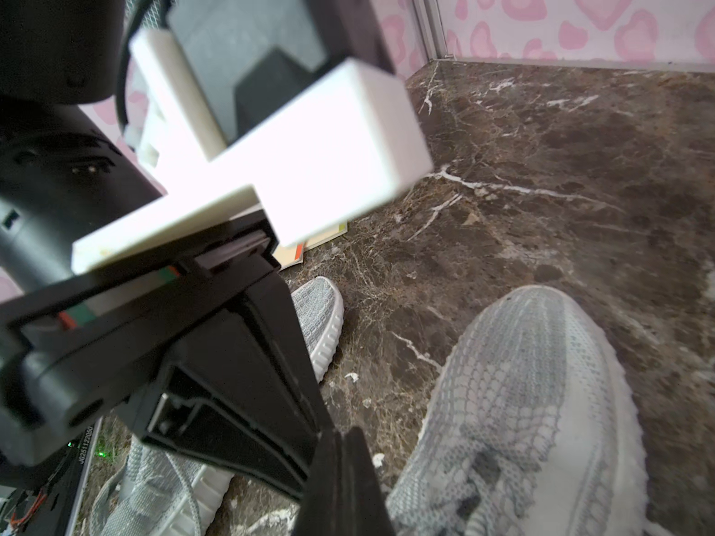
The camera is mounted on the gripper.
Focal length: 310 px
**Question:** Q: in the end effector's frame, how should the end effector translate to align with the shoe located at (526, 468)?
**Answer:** right 8.3 cm; down 4.3 cm

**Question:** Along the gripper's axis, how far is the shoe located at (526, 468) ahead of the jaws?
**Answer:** roughly 2.2 cm

